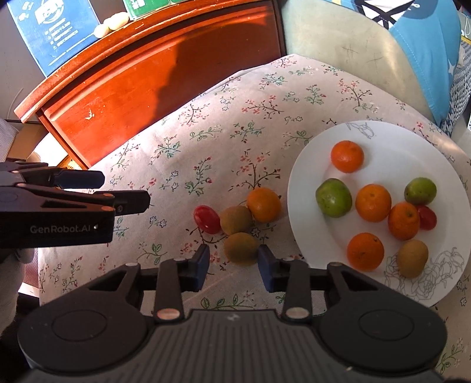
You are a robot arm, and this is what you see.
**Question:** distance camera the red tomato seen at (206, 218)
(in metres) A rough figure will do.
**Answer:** 0.19 m

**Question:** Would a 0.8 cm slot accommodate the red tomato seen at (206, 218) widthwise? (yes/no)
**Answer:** No

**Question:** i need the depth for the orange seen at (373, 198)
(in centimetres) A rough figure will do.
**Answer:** 15 cm

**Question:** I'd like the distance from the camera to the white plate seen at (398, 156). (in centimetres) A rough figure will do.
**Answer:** 18 cm

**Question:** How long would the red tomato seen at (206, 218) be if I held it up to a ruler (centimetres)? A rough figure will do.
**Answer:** 3 cm

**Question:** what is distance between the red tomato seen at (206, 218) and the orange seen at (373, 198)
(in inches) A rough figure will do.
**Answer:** 6 in

